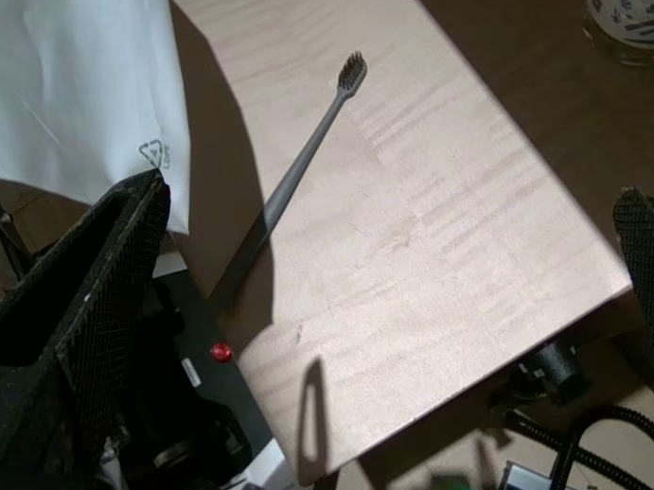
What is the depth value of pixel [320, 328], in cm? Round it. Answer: Around 34 cm.
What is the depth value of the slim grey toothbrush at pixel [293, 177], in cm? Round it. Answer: Around 36 cm.
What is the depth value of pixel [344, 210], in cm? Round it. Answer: Around 35 cm.
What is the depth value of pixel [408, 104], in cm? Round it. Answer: Around 37 cm.
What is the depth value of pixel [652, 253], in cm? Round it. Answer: Around 11 cm.
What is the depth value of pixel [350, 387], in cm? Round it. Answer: Around 33 cm.
